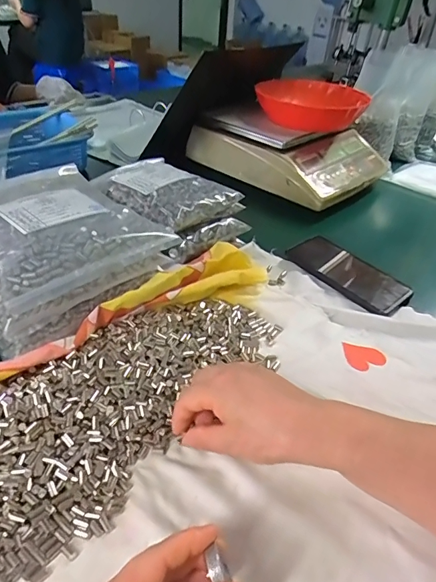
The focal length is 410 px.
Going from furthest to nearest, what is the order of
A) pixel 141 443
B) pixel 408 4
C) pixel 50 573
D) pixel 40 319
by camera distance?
pixel 408 4 → pixel 40 319 → pixel 141 443 → pixel 50 573

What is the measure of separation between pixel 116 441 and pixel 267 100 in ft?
2.087

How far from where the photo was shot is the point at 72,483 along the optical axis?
1.014ft

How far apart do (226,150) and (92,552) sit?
663 millimetres

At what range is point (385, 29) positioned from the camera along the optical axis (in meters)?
1.349

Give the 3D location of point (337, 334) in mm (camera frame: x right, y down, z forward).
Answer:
(136, 49, 466)

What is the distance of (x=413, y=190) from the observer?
0.822 m

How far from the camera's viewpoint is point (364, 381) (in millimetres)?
414

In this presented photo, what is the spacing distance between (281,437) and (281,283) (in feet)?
0.946

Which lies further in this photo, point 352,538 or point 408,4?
point 408,4

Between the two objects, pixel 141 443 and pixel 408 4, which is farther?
pixel 408 4

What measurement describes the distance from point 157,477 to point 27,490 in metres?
0.095

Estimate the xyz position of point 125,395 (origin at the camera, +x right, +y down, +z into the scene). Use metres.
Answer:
(-0.082, 0.092, 0.364)

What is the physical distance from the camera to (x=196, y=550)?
236mm

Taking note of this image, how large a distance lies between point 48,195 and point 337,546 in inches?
16.83

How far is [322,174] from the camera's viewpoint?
2.325ft

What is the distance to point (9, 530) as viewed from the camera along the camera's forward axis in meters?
0.282

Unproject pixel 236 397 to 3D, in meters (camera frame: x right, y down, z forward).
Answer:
(0.013, 0.077, 0.296)

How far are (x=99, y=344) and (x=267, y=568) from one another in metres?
0.246

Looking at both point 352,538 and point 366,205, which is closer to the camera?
point 352,538

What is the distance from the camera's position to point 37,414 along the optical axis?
0.333m

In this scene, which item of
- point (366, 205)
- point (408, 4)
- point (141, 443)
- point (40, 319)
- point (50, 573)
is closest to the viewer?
point (50, 573)

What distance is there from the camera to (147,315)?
1.509ft
